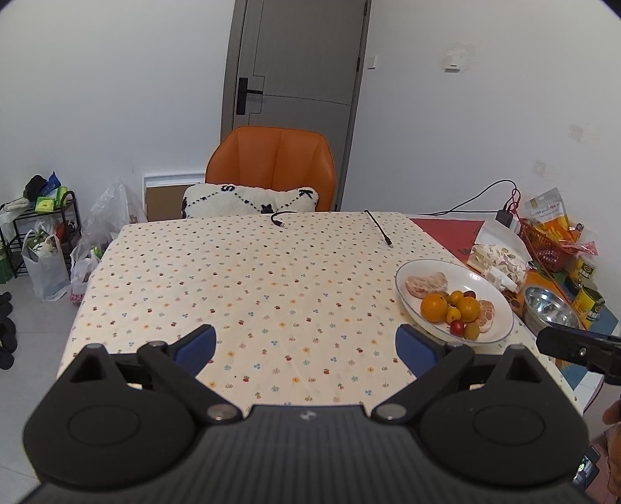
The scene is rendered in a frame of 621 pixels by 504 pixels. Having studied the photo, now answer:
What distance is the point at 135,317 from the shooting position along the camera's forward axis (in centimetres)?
33.1

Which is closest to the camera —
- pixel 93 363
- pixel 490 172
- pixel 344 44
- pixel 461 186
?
pixel 93 363

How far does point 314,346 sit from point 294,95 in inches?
67.56

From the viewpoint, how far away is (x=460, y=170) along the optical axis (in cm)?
108.2

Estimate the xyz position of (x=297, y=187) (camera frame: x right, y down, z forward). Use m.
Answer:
(-0.040, -0.265, 1.052)

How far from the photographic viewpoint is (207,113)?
1.506 metres

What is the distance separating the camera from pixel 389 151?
153.8cm

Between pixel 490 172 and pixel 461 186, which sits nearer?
pixel 490 172

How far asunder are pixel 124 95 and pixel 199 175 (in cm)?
73.3

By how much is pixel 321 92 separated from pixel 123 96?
1.253m

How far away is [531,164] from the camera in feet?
2.462

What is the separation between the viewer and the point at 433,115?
1166 millimetres

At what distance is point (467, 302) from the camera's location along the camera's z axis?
1.267 ft

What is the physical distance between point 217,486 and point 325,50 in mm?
2025

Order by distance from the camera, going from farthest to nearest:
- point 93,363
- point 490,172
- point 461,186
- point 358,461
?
point 461,186 > point 490,172 > point 93,363 > point 358,461

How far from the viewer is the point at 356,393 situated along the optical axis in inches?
11.22

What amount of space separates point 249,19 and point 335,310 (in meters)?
1.764

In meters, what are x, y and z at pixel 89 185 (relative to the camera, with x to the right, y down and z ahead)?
(-1.395, -0.470, 1.417)

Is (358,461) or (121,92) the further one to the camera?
(121,92)

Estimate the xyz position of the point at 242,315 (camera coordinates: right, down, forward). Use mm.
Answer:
(-86, 74, 370)

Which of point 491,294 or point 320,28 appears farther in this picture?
point 320,28

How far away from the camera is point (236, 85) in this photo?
146.4 cm

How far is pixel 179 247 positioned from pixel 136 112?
1.424m
